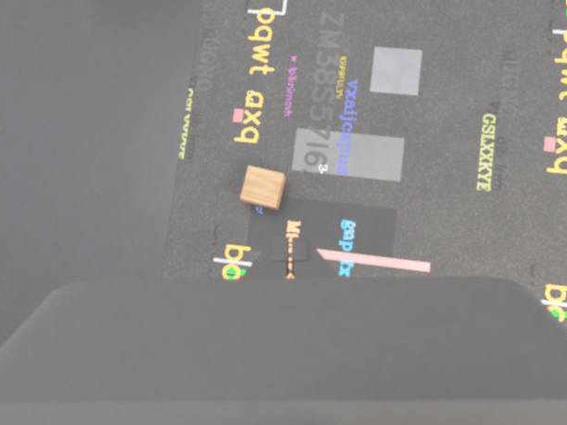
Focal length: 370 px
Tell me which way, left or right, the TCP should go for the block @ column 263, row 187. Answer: Left.
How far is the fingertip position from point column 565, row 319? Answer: 11.9 inches.
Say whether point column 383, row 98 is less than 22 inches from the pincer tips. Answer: Yes.
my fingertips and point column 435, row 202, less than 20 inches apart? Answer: Yes.
